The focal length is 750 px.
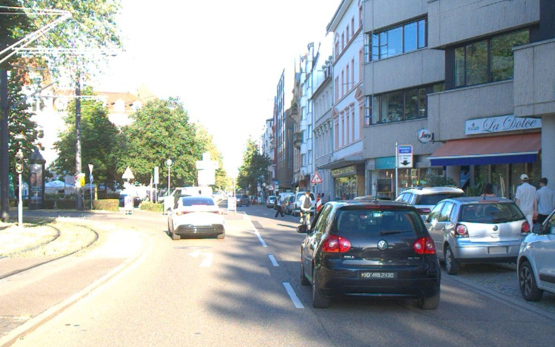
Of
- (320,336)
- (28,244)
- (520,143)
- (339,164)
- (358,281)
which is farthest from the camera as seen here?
(339,164)

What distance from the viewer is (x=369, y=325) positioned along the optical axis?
29.9ft

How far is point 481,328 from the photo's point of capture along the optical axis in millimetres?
9099

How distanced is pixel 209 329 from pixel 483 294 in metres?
5.29

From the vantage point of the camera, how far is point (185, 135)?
68.6 metres

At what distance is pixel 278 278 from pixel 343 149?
4860cm

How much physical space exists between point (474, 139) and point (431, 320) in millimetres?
22907

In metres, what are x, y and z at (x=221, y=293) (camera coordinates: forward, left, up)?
(11.90, 0.90, -1.82)

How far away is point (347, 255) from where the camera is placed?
9.71 meters

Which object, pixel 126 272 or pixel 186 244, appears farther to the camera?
pixel 186 244

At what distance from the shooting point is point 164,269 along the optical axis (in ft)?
51.0

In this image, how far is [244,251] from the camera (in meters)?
20.2

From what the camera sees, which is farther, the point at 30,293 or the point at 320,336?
the point at 30,293

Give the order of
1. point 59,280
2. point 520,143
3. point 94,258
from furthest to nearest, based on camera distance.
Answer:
1. point 520,143
2. point 94,258
3. point 59,280

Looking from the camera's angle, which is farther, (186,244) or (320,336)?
(186,244)

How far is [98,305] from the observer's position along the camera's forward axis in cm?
1054

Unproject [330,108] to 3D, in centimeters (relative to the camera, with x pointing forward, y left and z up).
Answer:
(7029, -485, 573)

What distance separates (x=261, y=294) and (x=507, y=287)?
422 centimetres

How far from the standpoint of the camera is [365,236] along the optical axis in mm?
9729

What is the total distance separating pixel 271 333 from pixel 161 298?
3258 mm

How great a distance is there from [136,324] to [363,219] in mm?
3195

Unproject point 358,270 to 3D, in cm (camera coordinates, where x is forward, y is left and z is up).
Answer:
(964, -103, -117)

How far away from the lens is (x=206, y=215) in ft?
82.4
